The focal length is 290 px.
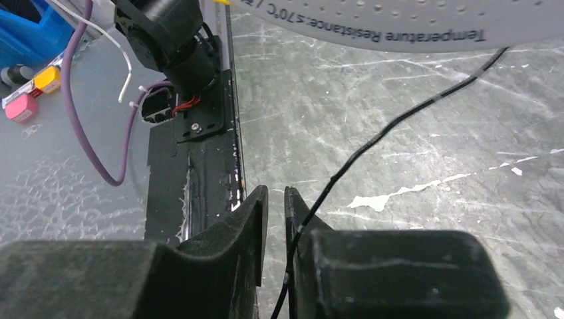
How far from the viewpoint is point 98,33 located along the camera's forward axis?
23.79 inches

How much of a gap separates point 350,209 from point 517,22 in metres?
0.225

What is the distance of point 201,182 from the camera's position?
341 millimetres

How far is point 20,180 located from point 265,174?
1.314 feet

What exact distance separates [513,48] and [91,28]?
732 millimetres

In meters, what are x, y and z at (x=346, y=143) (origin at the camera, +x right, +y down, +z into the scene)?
(0.065, -0.016, 0.316)

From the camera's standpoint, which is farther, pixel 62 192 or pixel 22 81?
pixel 22 81

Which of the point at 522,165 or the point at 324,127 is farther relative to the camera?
the point at 324,127

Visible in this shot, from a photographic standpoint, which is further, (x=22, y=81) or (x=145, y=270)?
(x=22, y=81)

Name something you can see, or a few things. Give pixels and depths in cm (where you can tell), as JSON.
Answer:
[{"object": "black base rail", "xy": [193, 166], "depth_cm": 35.4}, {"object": "black cable", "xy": [400, 119]}]

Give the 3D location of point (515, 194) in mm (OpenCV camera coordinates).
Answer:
(197, 31, 246)

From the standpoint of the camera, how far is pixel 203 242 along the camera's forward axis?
0.079 m

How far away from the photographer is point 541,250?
222 mm

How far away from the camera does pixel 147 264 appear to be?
0.033 meters

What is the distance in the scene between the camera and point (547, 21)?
7.0 centimetres

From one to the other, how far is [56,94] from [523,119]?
28.01 inches

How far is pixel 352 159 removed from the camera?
0.995 ft

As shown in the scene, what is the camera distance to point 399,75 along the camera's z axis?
34.3cm
